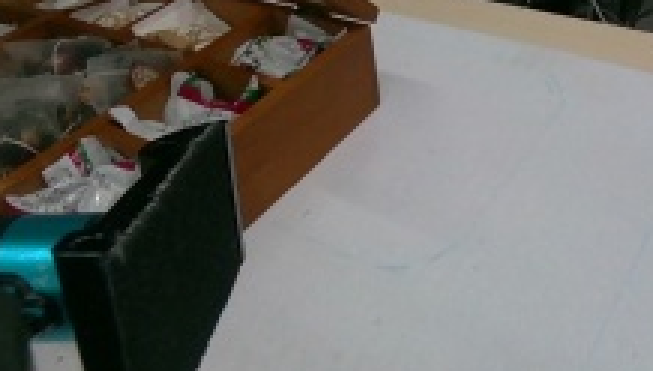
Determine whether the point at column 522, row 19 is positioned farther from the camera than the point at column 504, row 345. Yes.
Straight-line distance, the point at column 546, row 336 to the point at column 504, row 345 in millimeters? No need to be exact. They're about 17 mm apart.
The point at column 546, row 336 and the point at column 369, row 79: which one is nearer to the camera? Going with the point at column 546, row 336.
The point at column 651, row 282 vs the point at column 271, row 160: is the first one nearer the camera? Yes.
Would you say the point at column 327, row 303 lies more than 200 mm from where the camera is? Yes.
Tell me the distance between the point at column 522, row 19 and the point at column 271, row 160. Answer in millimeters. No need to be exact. Straight line: 251 mm.
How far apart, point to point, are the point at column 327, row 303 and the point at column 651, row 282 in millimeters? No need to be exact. They're about 134 mm apart.
